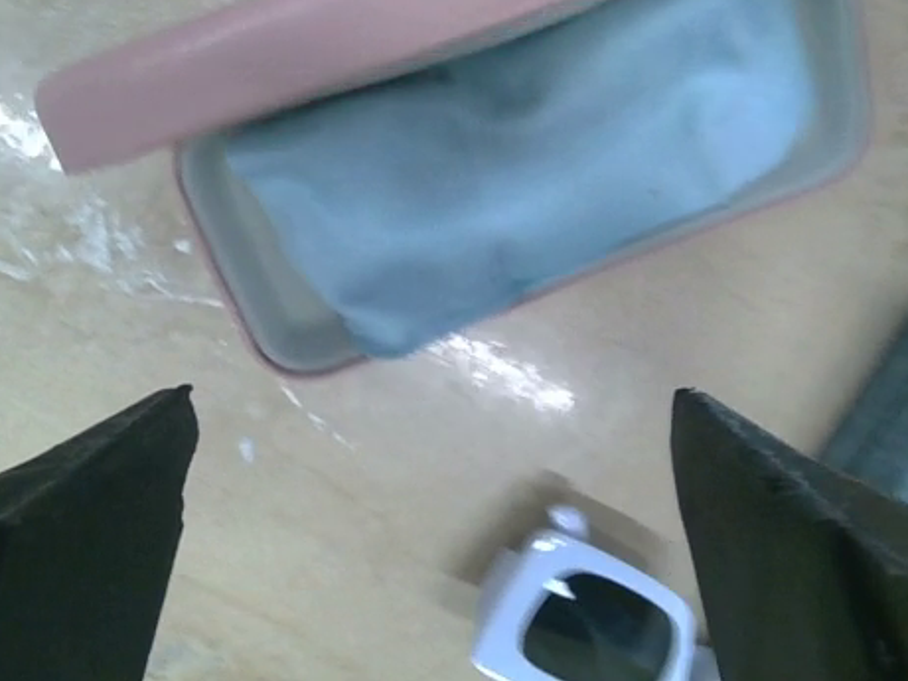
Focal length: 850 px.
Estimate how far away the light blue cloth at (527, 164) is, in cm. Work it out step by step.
Real size ≈ 13.8 cm
Opposite edges: (287, 254), (805, 61)
Size in pixels = √((805 - 287)² + (254 - 61)²) = 553 px
Depth = focal length × real size / size in pixels = 850 × 13.8 / 553 = 21.2 cm
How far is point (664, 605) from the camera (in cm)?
24.6
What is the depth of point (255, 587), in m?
0.241
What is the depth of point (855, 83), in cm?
21.1
